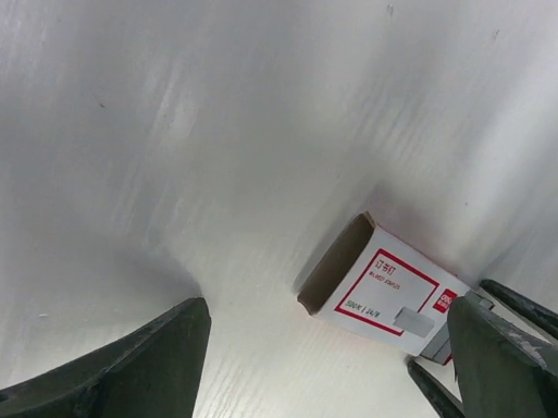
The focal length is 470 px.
On which side, left or right, of the fingers is the small cardboard box near (379,291)?
[1] right
[2] left
=> 1
Depth of the small cardboard box near (379,291) from the viewer?
[1] 36.7 cm
[2] 17.2 cm
[3] 8.1 cm
[4] 78.1 cm
=> 2
